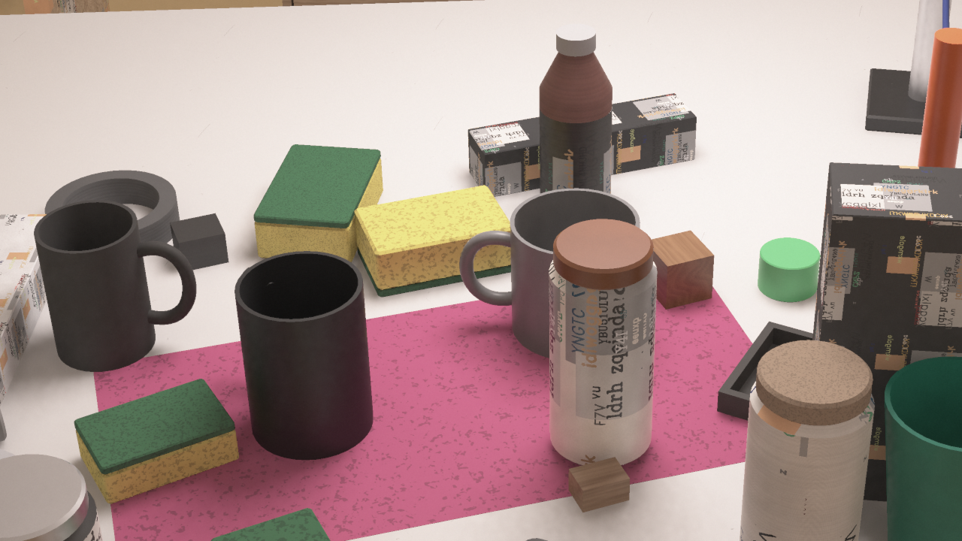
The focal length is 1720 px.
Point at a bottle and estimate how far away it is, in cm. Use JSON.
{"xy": [576, 116], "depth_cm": 129.5}
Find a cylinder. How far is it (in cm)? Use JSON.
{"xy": [788, 270], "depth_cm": 123.7}
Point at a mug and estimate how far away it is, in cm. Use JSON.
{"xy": [103, 285], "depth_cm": 116.7}
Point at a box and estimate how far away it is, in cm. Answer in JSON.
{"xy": [633, 143], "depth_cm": 140.5}
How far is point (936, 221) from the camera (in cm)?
95.3
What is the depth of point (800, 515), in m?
0.96
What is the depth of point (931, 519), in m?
0.97
